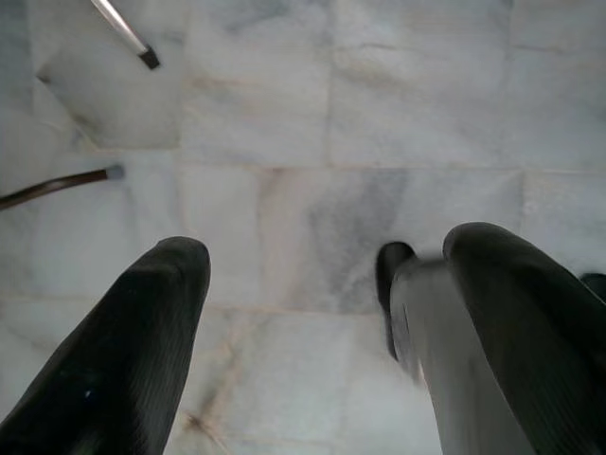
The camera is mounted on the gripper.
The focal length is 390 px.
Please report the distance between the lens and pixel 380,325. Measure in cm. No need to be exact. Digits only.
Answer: 63
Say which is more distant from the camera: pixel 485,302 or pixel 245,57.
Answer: pixel 245,57
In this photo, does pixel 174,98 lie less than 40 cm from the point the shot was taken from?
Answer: no
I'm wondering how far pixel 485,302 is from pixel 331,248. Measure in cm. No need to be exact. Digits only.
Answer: 56
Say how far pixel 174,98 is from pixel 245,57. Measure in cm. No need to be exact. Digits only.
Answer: 14
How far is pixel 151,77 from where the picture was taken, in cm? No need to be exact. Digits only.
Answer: 68
